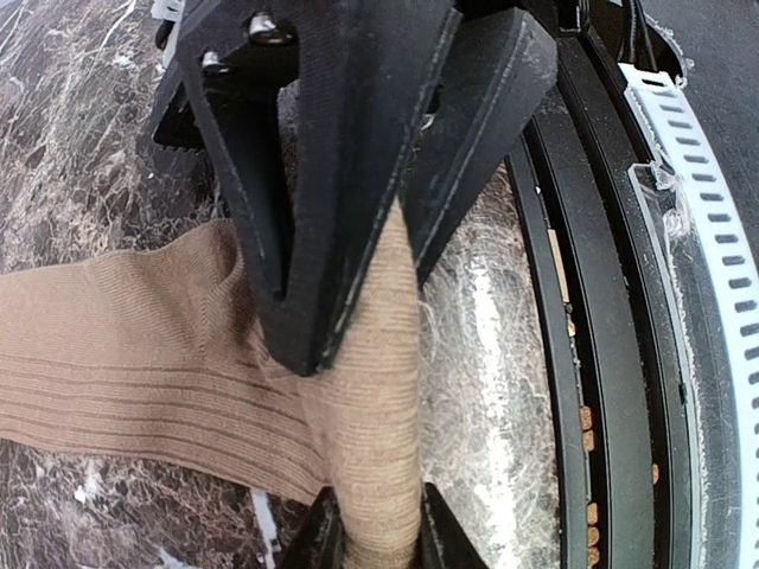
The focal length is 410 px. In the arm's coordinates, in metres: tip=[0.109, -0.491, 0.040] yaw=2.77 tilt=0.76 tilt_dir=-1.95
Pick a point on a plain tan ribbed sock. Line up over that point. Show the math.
Plain tan ribbed sock: at (133, 352)
Spot straight below the gripper: (379, 501)
Gap right in the image ~ -0.087 m
Gap up in the image ~ 0.042 m
Image right, in the arm's axes = (cos(yaw), sin(yaw)) = (cos(2.77), sin(2.77)) = (-0.932, 0.363)
Image up, in the arm's axes = (-sin(yaw), cos(yaw)) = (-0.363, -0.932)
Move = gap right * image right + gap up * image up = -0.087 * (-0.932, 0.363) + 0.042 * (-0.363, -0.932) = (0.066, -0.071) m
Target = tip + move = (0.109, -0.491) + (0.066, -0.071) = (0.175, -0.562) m
Length of the move = sqrt(0.066**2 + (-0.071)**2) = 0.097 m
Lined up to begin with (within 0.02 m)? 0.097 >= 0.02, so no
